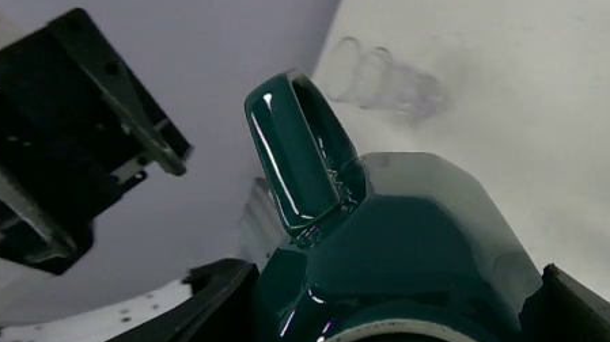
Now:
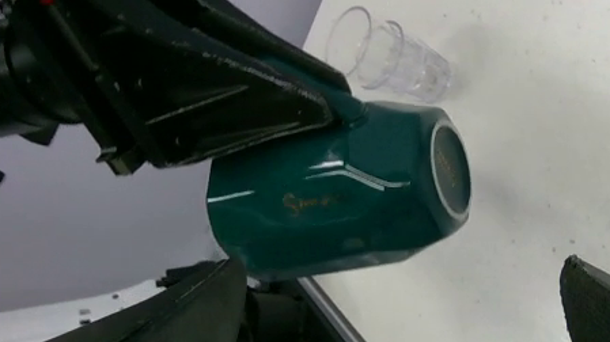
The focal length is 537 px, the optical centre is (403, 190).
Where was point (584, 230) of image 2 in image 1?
[540, 237]
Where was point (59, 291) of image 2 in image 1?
[112, 277]
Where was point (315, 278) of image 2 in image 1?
hidden
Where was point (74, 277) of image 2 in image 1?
[124, 266]
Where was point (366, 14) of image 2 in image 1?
[356, 44]
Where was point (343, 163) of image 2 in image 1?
moved
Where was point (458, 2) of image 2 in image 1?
[447, 24]
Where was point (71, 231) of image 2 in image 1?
[120, 226]
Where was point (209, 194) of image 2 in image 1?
moved
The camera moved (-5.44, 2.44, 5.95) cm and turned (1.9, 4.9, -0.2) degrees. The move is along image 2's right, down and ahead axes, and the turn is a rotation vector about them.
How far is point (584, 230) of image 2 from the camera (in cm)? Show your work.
Match in image 1: (540, 237)
Lens distortion: small
With the camera's turn undone = (540, 237) rotated by (-1.9, -4.9, 0.2) degrees = (492, 254)
Disparity in x = 492 − 584 = -92 px
Pixels from centre = 492 − 403 = 89 px
Depth = (focal length × move right − pixels from centre × move ahead) ÷ disparity = (537 × (-5.44) − 89 × 5.95) ÷ (-92) = (-2921.28 − 529.55) ÷ (-92) = -3450.83 ÷ (-92) = 37.5 cm
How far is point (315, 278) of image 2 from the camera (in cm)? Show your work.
Match in image 1: hidden, so can't triangulate
Depth ≈ 59.5 cm
